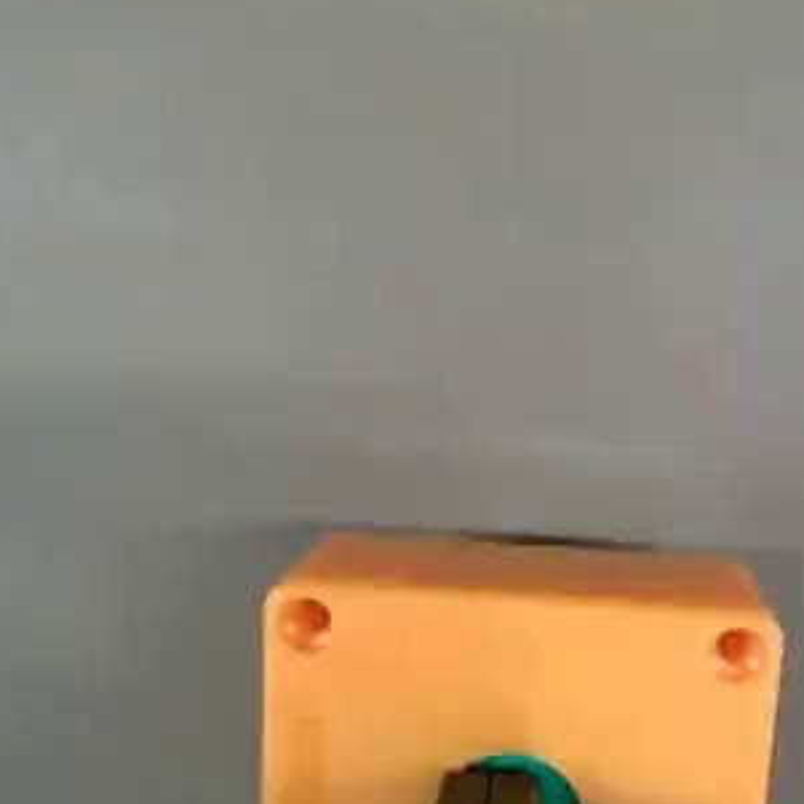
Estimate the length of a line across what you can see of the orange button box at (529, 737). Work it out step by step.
True size ≈ 8.3 cm
Edge pixels: (263, 737), (773, 737)
Size in the image = 773 − 263 = 510 px
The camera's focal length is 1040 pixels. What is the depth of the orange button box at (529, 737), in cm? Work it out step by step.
Distance = focal length × true size / size in the image = 1040 × 8.3 / 510 = 16.9 cm
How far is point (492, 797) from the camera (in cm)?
14.5
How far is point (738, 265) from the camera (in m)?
0.221
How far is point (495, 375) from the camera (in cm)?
22.4
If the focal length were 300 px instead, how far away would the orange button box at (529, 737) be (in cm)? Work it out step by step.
Distance = focal length × true size / size in the image = 300 × 8.3 / 510 = 4.9 cm
